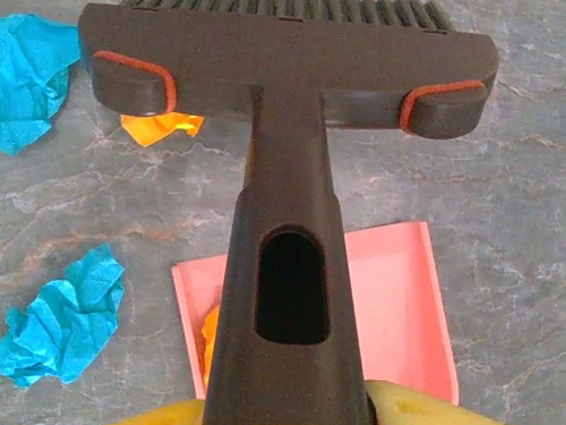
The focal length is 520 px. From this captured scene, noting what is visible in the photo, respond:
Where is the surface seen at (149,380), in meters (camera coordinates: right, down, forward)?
(-0.069, 0.087, 0.266)

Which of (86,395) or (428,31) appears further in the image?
(86,395)

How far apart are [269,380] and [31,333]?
0.190 meters

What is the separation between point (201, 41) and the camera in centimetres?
15.5

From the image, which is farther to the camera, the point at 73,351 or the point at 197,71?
the point at 73,351

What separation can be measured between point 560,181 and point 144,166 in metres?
0.264

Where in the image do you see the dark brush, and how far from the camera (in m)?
[283,46], 0.155 m

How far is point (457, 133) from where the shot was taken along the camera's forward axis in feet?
0.519

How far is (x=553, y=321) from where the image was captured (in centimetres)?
34.6

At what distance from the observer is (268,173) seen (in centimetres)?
10.9

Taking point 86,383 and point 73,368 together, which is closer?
point 73,368

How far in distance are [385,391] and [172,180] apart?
0.200 meters

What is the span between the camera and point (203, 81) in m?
0.147

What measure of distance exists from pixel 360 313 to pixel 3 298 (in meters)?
0.187

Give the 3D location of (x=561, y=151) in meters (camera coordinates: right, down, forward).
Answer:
(0.182, -0.040, 0.339)

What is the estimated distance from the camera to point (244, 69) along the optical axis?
14.9 cm

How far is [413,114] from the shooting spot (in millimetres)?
154

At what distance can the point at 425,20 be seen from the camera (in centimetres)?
17.2
